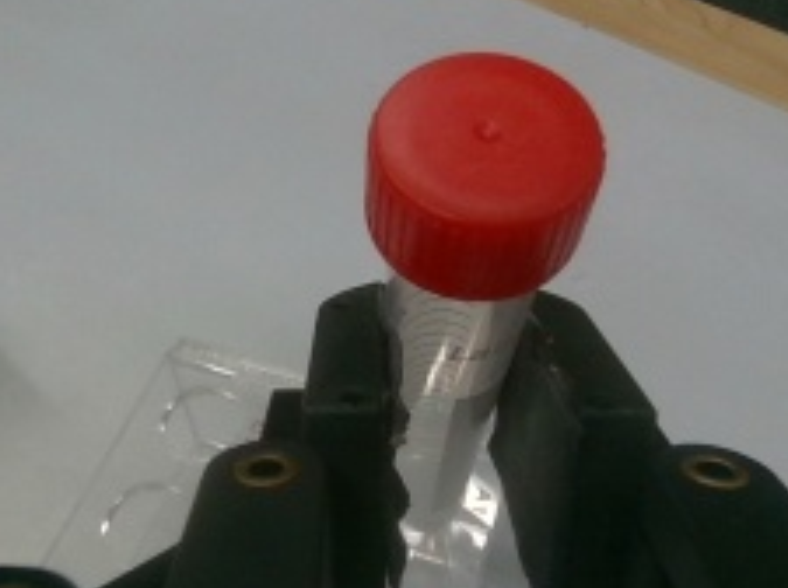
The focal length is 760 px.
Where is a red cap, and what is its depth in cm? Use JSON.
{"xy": [488, 138], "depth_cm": 5.5}
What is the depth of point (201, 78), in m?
0.356
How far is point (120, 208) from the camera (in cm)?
30.1
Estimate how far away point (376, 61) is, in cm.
36.4
